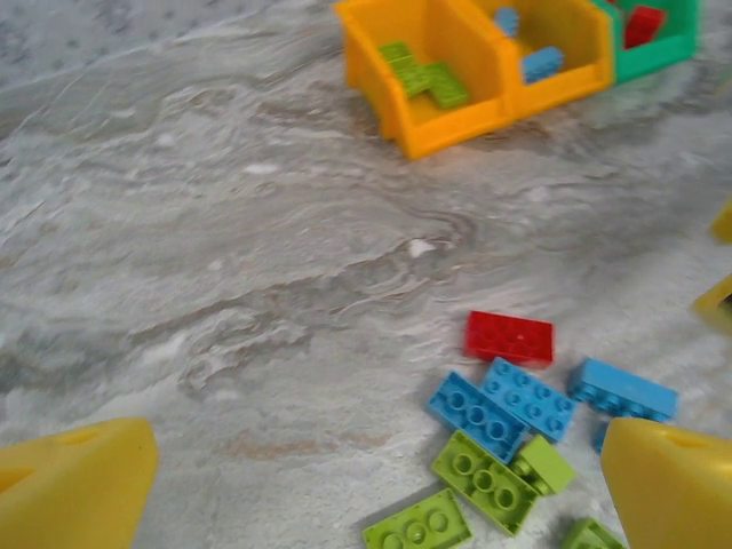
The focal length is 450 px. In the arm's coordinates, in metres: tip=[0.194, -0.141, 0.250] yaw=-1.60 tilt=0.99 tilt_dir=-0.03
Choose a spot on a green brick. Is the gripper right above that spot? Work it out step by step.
Green brick: at (432, 523)
Going straight down, the gripper lands at: (375, 514)
Gap right in the picture ~ 0.037 m
Gap up in the picture ~ -0.005 m
Picture right, in the arm's axes = (cos(yaw), sin(yaw)) = (cos(-1.60), sin(-1.60)) = (-0.029, -1.000)
Picture up, in the arm's axes = (-sin(yaw), cos(yaw)) = (1.000, -0.029)
Move = gap right * picture right + gap up * picture up = 0.037 * (-0.029, -1.000) + (-0.005) * (1.000, -0.029) = (-0.006, -0.037) m
Target = tip + move = (0.194, -0.141) + (-0.006, -0.037) = (0.188, -0.178) m
Length of the move = sqrt((-0.006)**2 + (-0.037)**2) = 0.037 m
Lined up (within 0.02 m)? 0.037 >= 0.02, so no
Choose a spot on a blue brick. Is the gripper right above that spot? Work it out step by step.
Blue brick: at (459, 403)
Going straight down, the gripper lands at: (375, 514)
Gap right in the picture ~ 0.059 m
Gap up in the picture ~ 0.070 m
Picture right, in the arm's axes = (cos(yaw), sin(yaw)) = (cos(-1.60), sin(-1.60)) = (-0.029, -1.000)
Picture up, in the arm's axes = (-sin(yaw), cos(yaw)) = (1.000, -0.029)
Move = gap right * picture right + gap up * picture up = 0.059 * (-0.029, -1.000) + 0.070 * (1.000, -0.029) = (0.068, -0.061) m
Target = tip + move = (0.194, -0.141) + (0.068, -0.061) = (0.262, -0.202) m
Length of the move = sqrt(0.068**2 + (-0.061)**2) = 0.091 m
Lined up (within 0.02 m)? 0.091 >= 0.02, so no
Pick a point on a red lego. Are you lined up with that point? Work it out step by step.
Red lego: at (522, 342)
Going straight down, the gripper lands at: (375, 514)
Gap right in the picture ~ 0.109 m
Gap up in the picture ~ 0.113 m
Picture right, in the arm's axes = (cos(yaw), sin(yaw)) = (cos(-1.60), sin(-1.60)) = (-0.029, -1.000)
Picture up, in the arm's axes = (-sin(yaw), cos(yaw)) = (1.000, -0.029)
Move = gap right * picture right + gap up * picture up = 0.109 * (-0.029, -1.000) + 0.113 * (1.000, -0.029) = (0.110, -0.112) m
Target = tip + move = (0.194, -0.141) + (0.110, -0.112) = (0.304, -0.253) m
Length of the move = sqrt(0.110**2 + (-0.112)**2) = 0.157 m
Lined up (within 0.02 m)? 0.157 >= 0.02, so no
